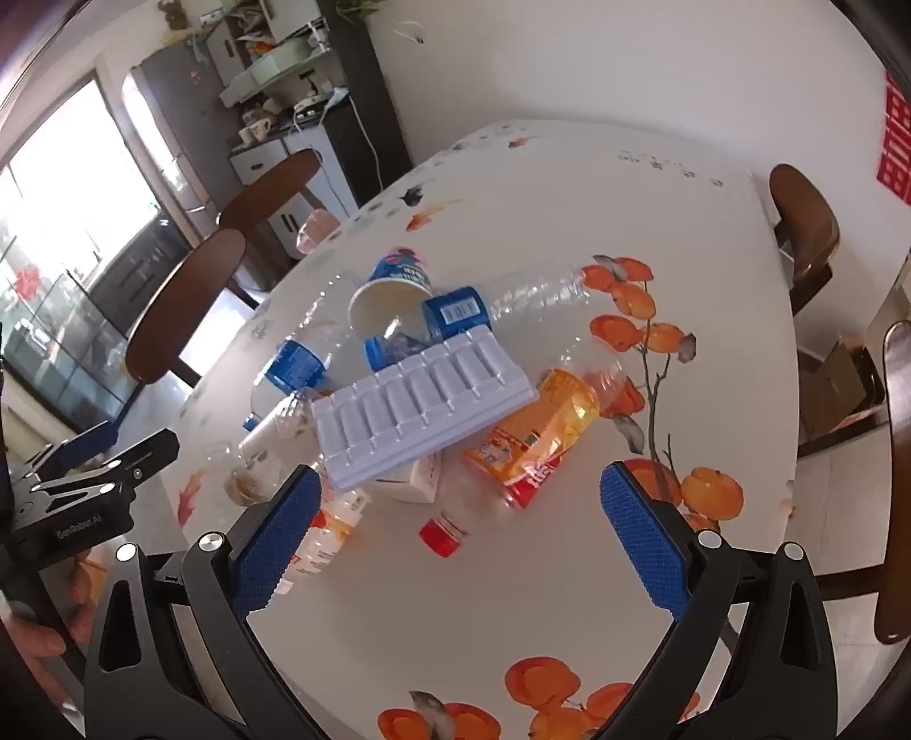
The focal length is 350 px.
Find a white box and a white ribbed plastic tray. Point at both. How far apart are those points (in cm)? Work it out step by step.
White box: at (413, 481), depth ≈ 24.9 cm
White ribbed plastic tray: at (422, 404), depth ≈ 25.9 cm
Gap across the image ≈ 5.8 cm
Depth gap = 25.9 − 24.9 = 1.0 cm
Distance = √(gap across the image² + depth gap²) = √(5.8² + 1.0²) = 5.9 cm
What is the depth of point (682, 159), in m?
0.584
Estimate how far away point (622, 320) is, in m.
0.358
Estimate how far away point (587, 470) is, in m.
0.279
